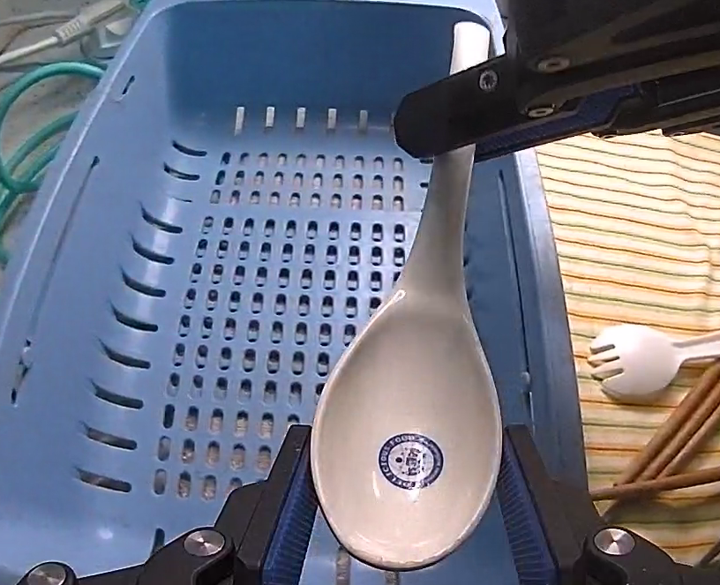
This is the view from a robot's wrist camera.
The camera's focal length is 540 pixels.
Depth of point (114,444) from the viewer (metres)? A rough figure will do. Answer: Around 0.20m
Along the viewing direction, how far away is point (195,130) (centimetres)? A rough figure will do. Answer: Around 28cm
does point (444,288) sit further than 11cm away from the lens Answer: Yes
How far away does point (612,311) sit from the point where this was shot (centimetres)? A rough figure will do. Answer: Around 21cm
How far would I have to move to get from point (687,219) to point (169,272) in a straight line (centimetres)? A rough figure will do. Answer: Around 25cm
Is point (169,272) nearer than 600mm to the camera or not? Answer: Yes
